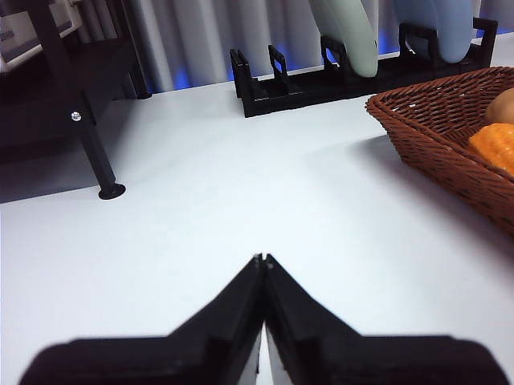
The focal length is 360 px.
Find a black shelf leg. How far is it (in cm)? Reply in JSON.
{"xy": [111, 190], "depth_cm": 39.7}
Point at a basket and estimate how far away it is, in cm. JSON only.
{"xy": [430, 118], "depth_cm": 40.1}
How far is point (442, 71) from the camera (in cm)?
58.0
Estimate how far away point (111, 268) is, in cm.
30.1
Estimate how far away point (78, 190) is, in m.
0.421
